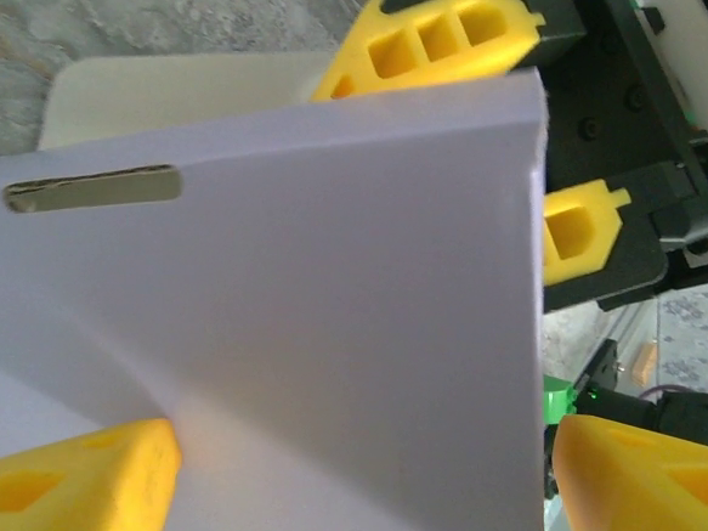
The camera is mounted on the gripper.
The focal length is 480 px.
The camera's distance to the point at (x=266, y=331) comes out to 3.1 inches.
The point at (x=335, y=448) is at a depth of 3.2 inches.
The range from the camera to the point at (x=630, y=84) is 4.5 inches.
Between the point at (x=613, y=327) and the point at (x=696, y=323), the one that lies farther from the camera is the point at (x=696, y=323).
From the lens, the point at (x=97, y=388) is about 3.7 inches away.
The distance of the point at (x=335, y=448) from the point at (x=97, y=388) is about 2.0 inches.
